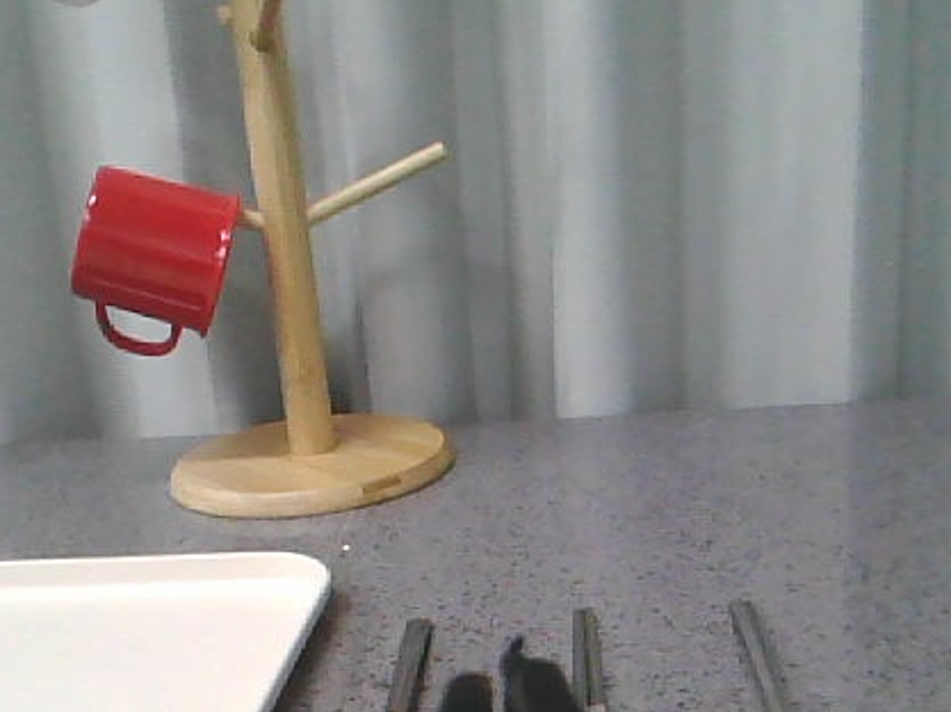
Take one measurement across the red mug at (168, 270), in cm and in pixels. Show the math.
Physical size ≈ 6.8 cm
Edges: (75, 247), (221, 284)
Size in the image = √((221 - 75)² + (284 - 247)²) = 151 px
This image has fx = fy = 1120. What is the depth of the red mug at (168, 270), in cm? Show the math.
Distance = focal length · physical size / size in the image = 1120 · 6.8 / 151 = 50.4 cm
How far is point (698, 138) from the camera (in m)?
0.641
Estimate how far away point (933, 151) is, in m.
0.638
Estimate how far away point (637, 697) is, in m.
0.359
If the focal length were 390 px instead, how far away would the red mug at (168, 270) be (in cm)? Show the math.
Distance = focal length · physical size / size in the image = 390 · 6.8 / 151 = 17.6 cm
